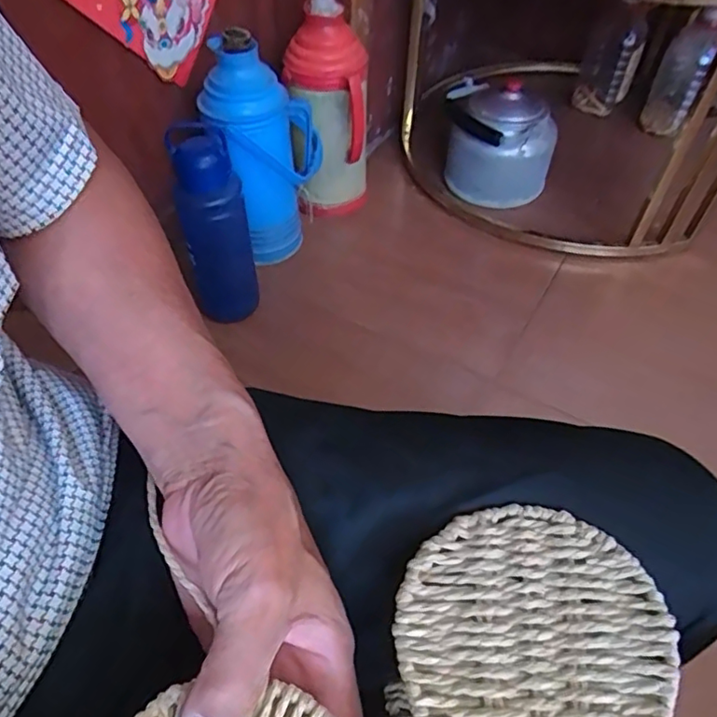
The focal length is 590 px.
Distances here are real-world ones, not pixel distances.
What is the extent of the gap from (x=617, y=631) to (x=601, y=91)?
5.088ft

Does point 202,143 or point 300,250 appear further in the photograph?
point 300,250

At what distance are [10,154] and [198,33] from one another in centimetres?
83.1

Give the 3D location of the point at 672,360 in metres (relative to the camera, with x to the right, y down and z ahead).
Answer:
(0.524, 0.004, 1.008)

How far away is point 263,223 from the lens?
1056mm

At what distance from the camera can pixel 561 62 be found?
5.322 feet

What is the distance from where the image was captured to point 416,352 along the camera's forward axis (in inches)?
40.00

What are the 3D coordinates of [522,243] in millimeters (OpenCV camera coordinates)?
(321, -224, 1180)

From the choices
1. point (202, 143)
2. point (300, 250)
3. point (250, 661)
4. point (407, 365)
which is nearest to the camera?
point (250, 661)

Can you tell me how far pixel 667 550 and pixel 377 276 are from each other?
2.740 feet

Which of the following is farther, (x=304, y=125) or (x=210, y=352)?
(x=304, y=125)

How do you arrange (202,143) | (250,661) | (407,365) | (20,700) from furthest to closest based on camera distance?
(407,365), (202,143), (20,700), (250,661)

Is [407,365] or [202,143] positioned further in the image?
[407,365]

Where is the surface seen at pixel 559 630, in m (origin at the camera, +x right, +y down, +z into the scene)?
(0.087, 0.118, 0.254)

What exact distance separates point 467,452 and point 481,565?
0.066 metres

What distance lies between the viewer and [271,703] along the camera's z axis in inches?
9.42

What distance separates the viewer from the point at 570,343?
1.055 metres

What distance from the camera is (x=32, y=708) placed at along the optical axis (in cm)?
25.4

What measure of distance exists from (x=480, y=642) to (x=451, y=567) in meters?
0.034

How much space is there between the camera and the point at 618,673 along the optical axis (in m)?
0.243

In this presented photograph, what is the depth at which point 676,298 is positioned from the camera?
1.093 meters

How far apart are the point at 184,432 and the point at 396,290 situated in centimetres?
79.6

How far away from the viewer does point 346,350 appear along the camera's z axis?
1031 mm
